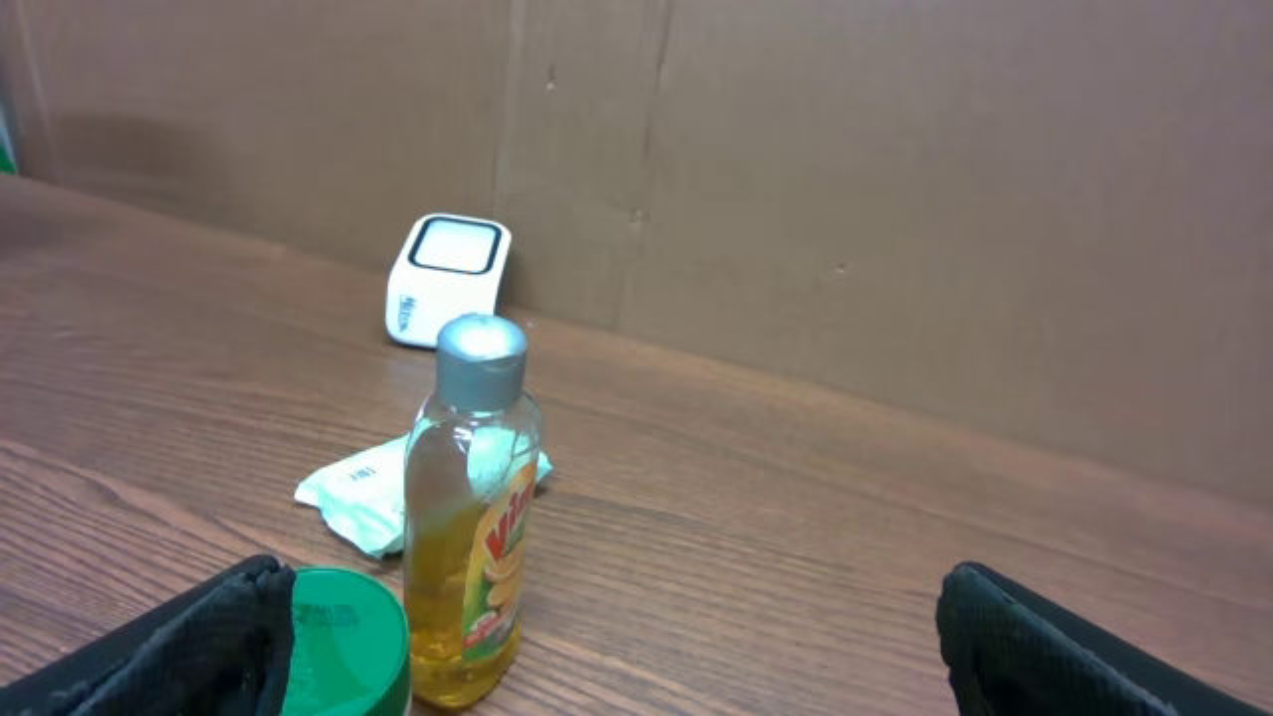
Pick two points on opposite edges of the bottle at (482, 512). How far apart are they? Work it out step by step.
Physical size ≈ 4.3 cm
Edge pixels: (406, 505), (525, 517)
Size in the image = √((525 - 406)² + (517 - 505)²) = 120 px
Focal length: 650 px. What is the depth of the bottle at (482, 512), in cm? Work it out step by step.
Depth = focal length · physical size / size in the image = 650 · 4.3 / 120 = 23.3 cm
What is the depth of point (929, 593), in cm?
38.0
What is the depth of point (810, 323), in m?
0.606
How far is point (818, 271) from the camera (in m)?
0.586
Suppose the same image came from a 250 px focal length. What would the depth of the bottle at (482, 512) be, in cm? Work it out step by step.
Depth = focal length · physical size / size in the image = 250 · 4.3 / 120 = 9.0 cm
